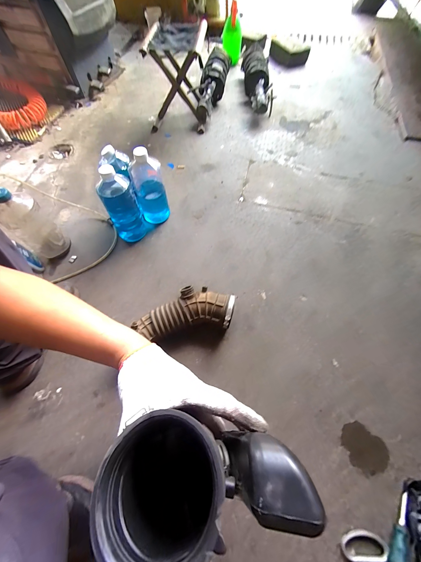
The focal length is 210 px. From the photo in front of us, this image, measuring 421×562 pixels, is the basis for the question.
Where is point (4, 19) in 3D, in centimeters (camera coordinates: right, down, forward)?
(-97.9, -124.2, 94.2)

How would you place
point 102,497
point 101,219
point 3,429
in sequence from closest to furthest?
1. point 102,497
2. point 3,429
3. point 101,219

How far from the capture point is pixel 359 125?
1148 mm

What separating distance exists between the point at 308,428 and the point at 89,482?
1.686 feet

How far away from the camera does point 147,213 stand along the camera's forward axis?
2.565 feet

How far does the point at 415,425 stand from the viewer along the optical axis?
21.46 inches

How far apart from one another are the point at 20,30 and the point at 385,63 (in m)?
2.231

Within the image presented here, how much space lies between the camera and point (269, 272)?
71.9cm

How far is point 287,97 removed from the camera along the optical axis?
1228 millimetres

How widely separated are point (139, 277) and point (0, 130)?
1070 millimetres

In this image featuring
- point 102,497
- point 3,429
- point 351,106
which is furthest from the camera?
point 351,106

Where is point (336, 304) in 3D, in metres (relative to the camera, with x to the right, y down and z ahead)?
(0.389, 0.070, 0.667)

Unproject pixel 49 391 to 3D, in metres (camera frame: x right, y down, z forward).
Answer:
(-0.432, 0.291, 0.563)

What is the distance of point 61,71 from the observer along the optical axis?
3.286 feet

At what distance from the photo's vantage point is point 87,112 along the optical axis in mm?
1066

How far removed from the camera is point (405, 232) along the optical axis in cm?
81.4

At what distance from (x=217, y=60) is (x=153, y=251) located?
3.877ft

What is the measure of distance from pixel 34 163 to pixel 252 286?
43.57 inches

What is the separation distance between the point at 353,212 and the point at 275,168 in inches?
15.04

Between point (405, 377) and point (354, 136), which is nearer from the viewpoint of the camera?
point (405, 377)

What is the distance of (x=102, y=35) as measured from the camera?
95.8 centimetres

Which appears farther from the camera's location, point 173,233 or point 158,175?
point 173,233

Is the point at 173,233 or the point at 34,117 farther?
the point at 34,117
